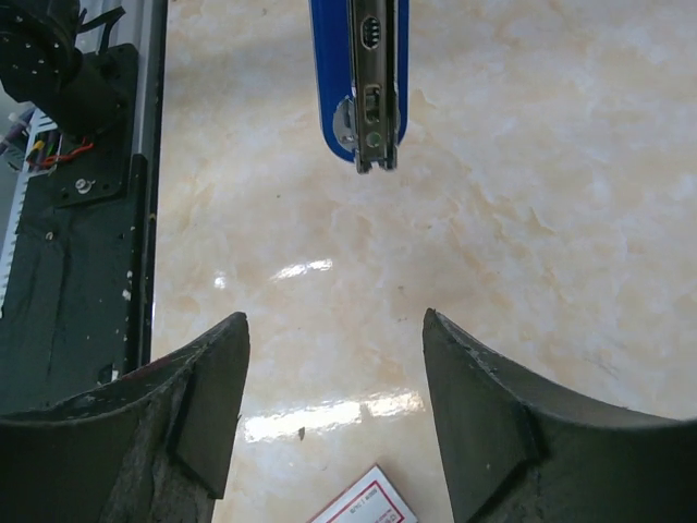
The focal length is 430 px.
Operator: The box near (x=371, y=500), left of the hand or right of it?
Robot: Right
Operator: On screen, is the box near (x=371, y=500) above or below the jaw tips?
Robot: Below
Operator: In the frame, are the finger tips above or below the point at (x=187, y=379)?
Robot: Above
